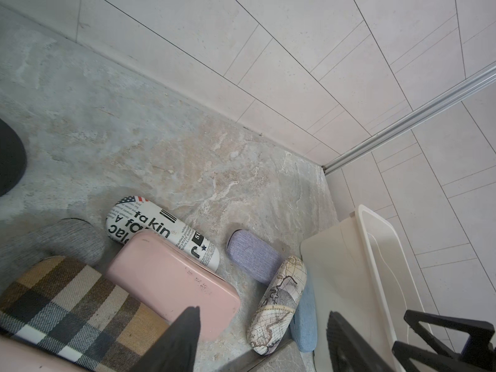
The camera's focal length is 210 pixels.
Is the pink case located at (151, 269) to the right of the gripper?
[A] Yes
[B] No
[B]

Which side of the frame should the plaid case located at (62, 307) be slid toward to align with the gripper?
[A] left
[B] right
[B]

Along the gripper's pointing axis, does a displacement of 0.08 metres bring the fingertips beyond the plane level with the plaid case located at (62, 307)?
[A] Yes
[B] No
[A]

